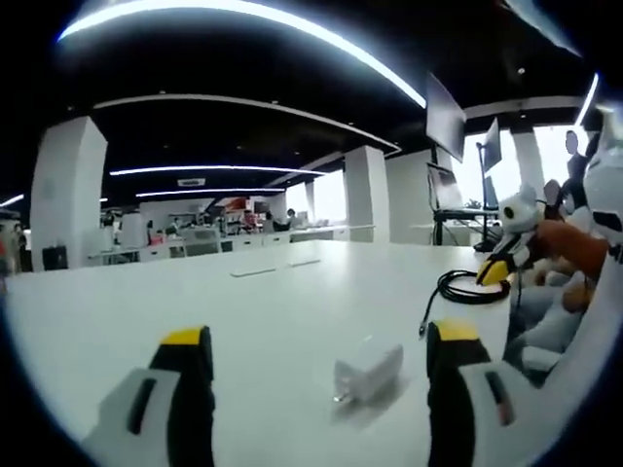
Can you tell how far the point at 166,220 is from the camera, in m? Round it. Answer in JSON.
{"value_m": 5.72}

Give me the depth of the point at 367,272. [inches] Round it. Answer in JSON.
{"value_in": 19}

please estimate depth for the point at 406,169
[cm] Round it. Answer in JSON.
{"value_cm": 522}

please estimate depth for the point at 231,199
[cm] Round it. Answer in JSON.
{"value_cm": 603}

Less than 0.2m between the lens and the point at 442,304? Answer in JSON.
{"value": false}

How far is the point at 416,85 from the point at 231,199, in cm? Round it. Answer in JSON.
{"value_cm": 577}

